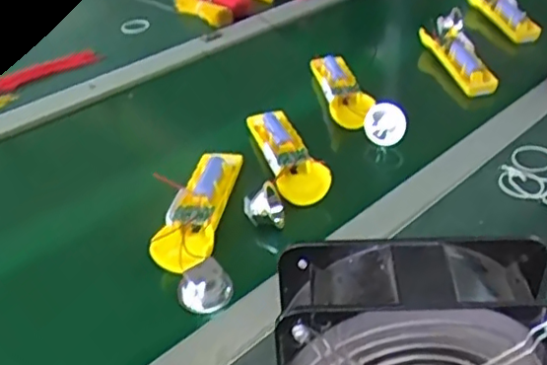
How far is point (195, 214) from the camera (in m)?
0.570
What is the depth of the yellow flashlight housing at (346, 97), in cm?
77.5
